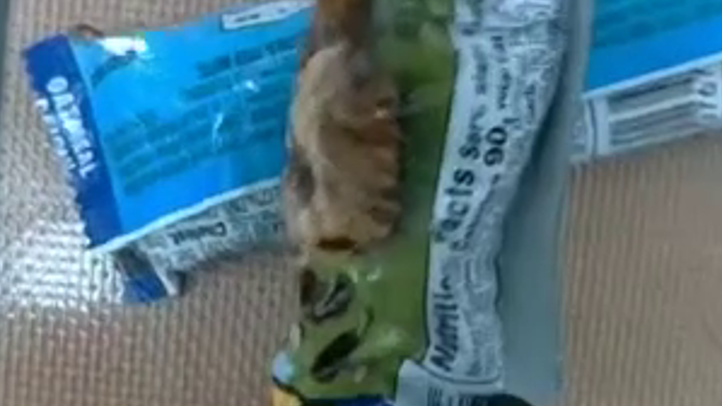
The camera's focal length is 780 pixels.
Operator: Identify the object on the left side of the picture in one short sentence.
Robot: It is a packaged snack in a blue wrapper.
Operator: Quick check: how far is the green-and-white wrapped bar seen at (423, 269) from the point at (406, 76)?
Robot: 24 mm
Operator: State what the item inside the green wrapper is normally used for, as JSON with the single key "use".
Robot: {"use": "eating as a snack"}
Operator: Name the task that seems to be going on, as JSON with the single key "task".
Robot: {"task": "picking or sorting packaged snacks"}
Operator: If I'm looking through this camera, how far away is the point at (469, 368)?
Robot: 98 mm
Operator: Estimate, in the real 3D scene, the distance from the point at (382, 170) to the point at (223, 47).
Robot: 33 mm
Operator: Range to the green-and-white wrapped bar seen at (423, 269)?
Robot: 98 mm
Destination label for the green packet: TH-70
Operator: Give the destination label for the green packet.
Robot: TH-70
